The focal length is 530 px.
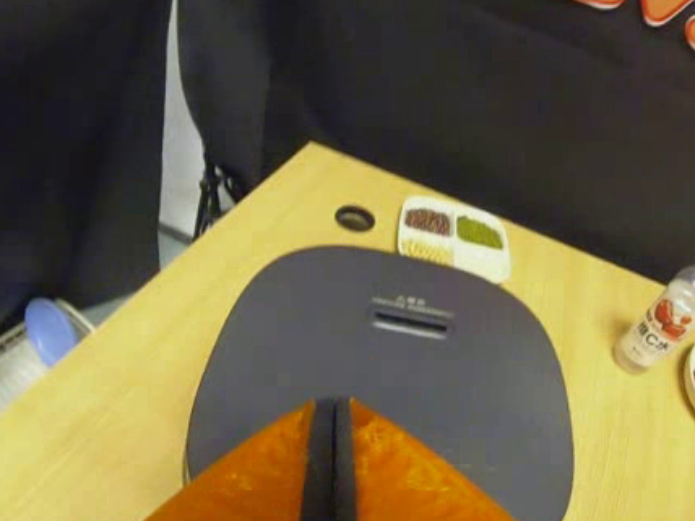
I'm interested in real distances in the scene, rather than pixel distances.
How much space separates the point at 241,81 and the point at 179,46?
0.535 feet

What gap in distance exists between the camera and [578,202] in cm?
75.6

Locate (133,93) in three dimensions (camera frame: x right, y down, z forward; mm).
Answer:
(-442, -381, 950)

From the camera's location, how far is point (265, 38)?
929 millimetres

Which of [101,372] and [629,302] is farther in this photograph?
[629,302]

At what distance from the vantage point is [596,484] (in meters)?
0.424

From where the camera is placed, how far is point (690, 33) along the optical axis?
0.497 metres

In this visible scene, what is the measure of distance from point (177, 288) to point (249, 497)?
447 mm

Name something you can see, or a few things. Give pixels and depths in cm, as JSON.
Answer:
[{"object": "wooden table", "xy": [103, 434], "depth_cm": 37.0}, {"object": "bottle", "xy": [673, 312], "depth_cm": 49.6}, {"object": "dark grey rice cooker", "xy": [379, 354], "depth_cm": 25.8}]

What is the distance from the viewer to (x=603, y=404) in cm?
51.6

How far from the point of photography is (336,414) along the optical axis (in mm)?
137

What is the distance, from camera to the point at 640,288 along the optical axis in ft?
2.297

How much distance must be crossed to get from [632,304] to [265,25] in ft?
2.828

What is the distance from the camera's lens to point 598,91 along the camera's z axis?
0.626m

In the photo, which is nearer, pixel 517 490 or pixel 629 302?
pixel 517 490

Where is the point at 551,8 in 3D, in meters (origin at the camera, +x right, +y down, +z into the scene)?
(0.280, -0.372, 0.579)

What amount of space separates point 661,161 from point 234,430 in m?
0.704

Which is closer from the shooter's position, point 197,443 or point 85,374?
point 197,443
